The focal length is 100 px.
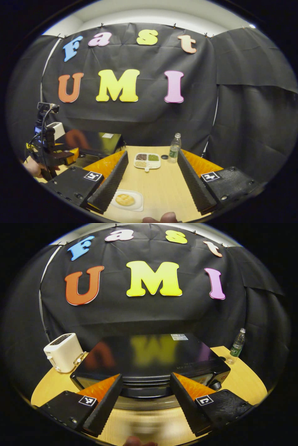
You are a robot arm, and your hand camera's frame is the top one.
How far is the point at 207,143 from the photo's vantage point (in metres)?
0.855

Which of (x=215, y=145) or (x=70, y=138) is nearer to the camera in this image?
(x=70, y=138)

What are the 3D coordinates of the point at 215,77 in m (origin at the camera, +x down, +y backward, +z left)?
(-0.386, -0.763, -0.643)

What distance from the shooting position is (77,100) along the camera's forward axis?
69.8cm

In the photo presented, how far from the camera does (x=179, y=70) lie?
0.751 metres

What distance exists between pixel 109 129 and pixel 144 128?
0.294 meters

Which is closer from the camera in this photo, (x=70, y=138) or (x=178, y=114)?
(x=70, y=138)

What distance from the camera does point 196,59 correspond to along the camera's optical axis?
28.77 inches

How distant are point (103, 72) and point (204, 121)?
3.355 ft

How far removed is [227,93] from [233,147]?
1.737 ft

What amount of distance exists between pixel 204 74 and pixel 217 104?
347mm

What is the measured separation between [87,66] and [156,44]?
0.650 m

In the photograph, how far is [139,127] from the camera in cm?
78.8

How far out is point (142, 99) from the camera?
0.769 meters

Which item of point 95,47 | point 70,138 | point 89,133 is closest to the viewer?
point 70,138

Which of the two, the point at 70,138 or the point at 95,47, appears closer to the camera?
the point at 70,138

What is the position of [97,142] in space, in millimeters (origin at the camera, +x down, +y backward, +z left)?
(160, -390, 240)

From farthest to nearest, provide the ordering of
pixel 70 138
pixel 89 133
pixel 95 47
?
1. pixel 95 47
2. pixel 89 133
3. pixel 70 138

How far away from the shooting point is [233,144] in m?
0.525

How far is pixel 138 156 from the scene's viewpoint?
0.559 meters

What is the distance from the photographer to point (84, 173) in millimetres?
62

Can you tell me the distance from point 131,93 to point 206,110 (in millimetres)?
681

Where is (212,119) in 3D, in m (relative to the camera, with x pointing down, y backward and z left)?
(0.083, -0.811, -0.613)
